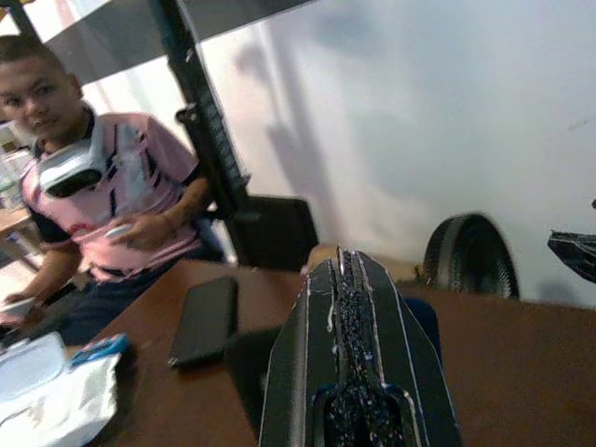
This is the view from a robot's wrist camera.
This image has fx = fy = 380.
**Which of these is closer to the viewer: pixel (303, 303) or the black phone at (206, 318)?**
I'd say pixel (303, 303).

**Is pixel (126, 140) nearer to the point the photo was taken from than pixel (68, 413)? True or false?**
false

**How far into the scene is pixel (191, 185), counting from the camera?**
It's 40.1 inches away.

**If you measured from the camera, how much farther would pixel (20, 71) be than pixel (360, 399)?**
That's about 29.0 inches.

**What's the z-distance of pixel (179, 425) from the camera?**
The depth is 15.4 inches.

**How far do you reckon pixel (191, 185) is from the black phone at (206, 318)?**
Best guess: 23.3 inches.

